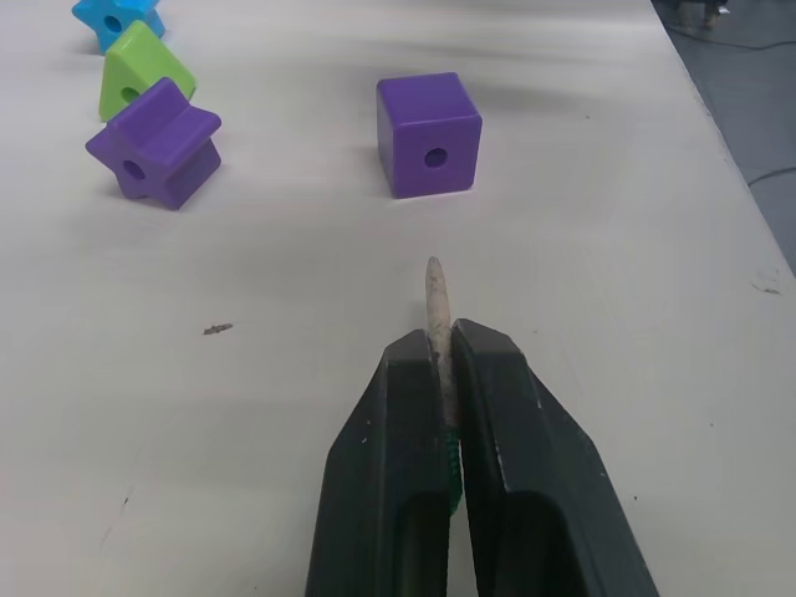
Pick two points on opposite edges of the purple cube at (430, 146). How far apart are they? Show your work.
True span ≈ 4.0 cm
Edge pixels: (424, 75), (435, 195)
Span in the image = √((435 − 424)² + (195 − 75)²) = 121 px
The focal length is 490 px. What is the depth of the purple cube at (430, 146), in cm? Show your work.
Depth = focal length × true span / span in the image = 490 × 4.0 / 121 = 16.2 cm
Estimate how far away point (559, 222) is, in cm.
15.9
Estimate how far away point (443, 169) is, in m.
0.161
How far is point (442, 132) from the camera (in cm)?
15.1
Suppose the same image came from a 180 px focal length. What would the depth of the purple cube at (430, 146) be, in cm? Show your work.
Depth = focal length × true span / span in the image = 180 × 4.0 / 121 = 6.0 cm
